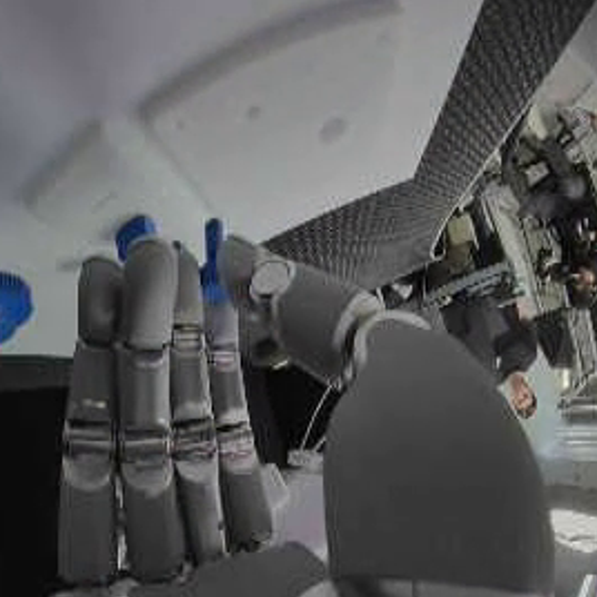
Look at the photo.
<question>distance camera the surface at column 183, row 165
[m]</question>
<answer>Around 0.141 m.</answer>
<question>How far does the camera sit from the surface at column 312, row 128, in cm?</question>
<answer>About 15.8 cm from the camera.</answer>
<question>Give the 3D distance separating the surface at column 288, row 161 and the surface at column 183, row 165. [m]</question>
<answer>My estimate is 0.063 m.</answer>
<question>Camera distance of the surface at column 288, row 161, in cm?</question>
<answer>Close to 17.7 cm.</answer>
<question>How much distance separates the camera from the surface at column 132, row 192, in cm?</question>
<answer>Approximately 13.8 cm.</answer>
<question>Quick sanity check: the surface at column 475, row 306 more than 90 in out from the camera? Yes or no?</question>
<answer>no</answer>
